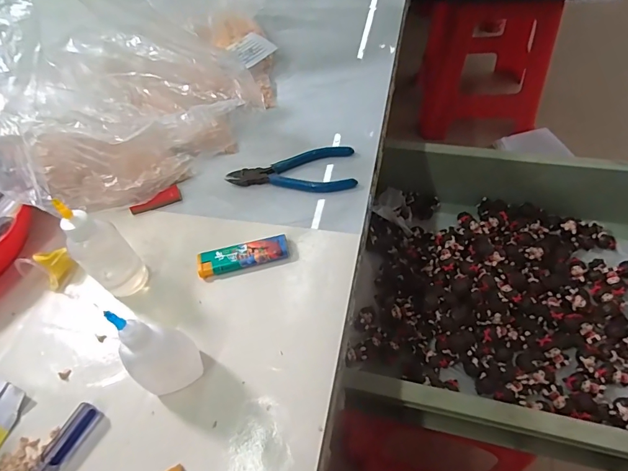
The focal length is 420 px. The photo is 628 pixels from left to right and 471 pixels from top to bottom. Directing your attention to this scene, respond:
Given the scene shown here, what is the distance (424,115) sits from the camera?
62.21 inches

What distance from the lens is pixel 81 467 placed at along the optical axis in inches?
11.15

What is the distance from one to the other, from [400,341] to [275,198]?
12.08 inches

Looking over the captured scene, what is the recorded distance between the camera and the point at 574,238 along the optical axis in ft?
2.153

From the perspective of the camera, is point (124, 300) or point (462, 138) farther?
point (462, 138)

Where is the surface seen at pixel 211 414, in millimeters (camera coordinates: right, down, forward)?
(-72, 126, 295)

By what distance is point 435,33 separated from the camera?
1425 millimetres

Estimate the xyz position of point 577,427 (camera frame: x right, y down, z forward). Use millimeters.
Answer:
(264, 193, 421)

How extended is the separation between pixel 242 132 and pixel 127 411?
0.296 m

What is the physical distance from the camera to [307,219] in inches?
15.27

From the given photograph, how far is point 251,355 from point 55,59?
0.328 meters

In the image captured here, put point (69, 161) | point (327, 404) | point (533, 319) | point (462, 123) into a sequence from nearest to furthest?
point (327, 404) → point (69, 161) → point (533, 319) → point (462, 123)

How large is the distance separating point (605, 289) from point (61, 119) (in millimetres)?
704

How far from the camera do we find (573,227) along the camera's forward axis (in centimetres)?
64.7

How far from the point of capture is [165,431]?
0.951ft

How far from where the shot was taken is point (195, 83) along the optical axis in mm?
375

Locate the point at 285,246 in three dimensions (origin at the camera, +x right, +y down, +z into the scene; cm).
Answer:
(-2.5, 1.0, 36.3)

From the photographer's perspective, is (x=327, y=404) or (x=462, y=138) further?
(x=462, y=138)

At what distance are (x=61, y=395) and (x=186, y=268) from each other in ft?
0.430

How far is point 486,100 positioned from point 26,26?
53.98 inches

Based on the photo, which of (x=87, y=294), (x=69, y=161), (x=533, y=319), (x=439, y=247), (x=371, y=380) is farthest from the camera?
(x=439, y=247)

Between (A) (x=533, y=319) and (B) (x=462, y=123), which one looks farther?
(B) (x=462, y=123)

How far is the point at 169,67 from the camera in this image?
38.0 cm
